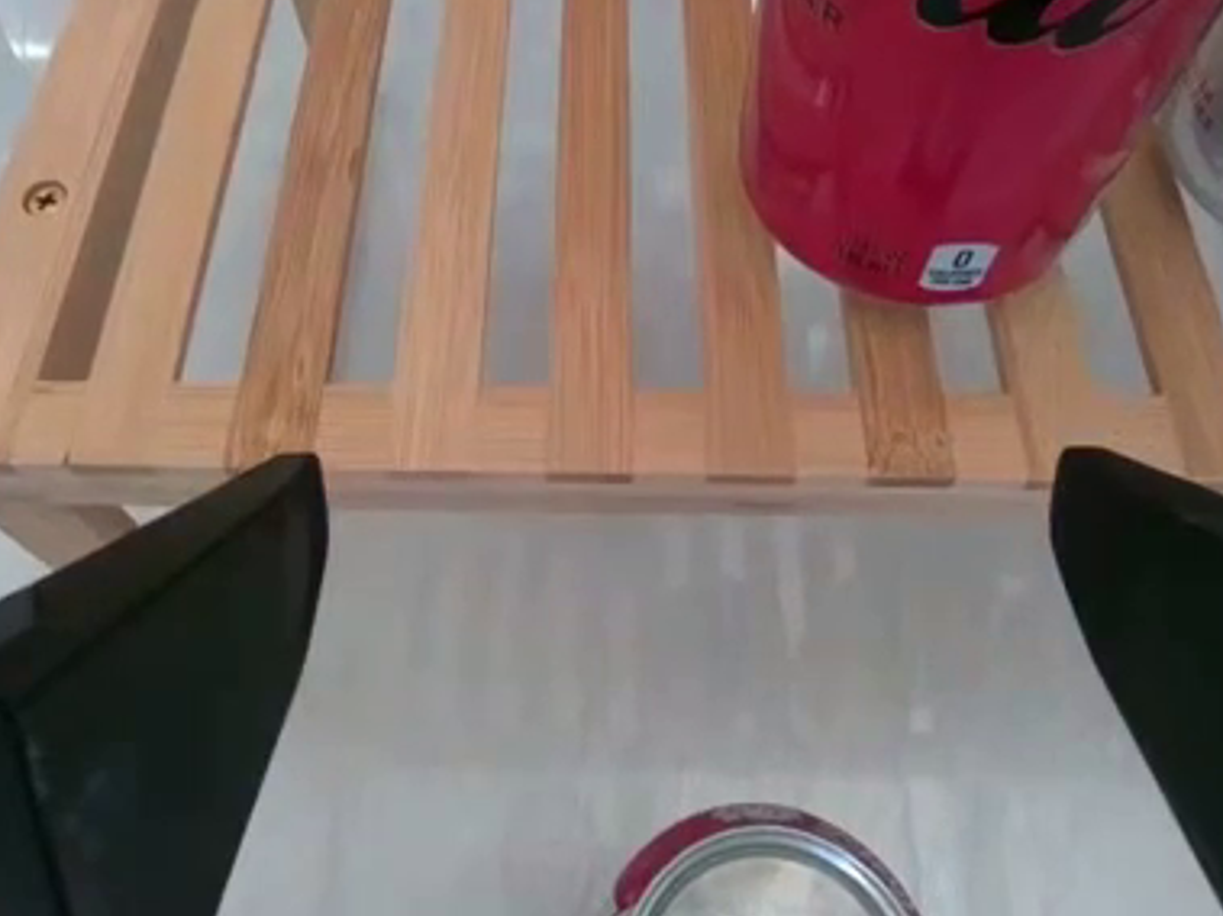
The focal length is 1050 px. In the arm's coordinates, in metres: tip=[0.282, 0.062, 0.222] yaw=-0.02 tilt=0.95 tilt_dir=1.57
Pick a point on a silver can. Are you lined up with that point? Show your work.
Silver can: at (747, 862)
Where the gripper would land if lowered vertically: (655, 847)
Offset right in the picture ≈ 0.013 m
Offset up in the picture ≈ -0.019 m
Picture right, in the arm's axes = (cos(yaw), sin(yaw)) = (cos(-0.02), sin(-0.02)) = (1.000, -0.020)
Picture up, in the arm's axes = (-sin(yaw), cos(yaw)) = (0.020, 1.000)
Move = offset right × picture right + offset up × picture up = 0.013 × (1.000, -0.020) + (-0.019) × (0.020, 1.000) = (0.013, -0.019) m
Target = tip + move = (0.282, 0.062) + (0.013, -0.019) = (0.295, 0.043) m
Distance to move = √(0.013² + (-0.019)²) = 0.023 m
Lined up (within 0.02 m)? 0.023 ≥ 0.02, so no
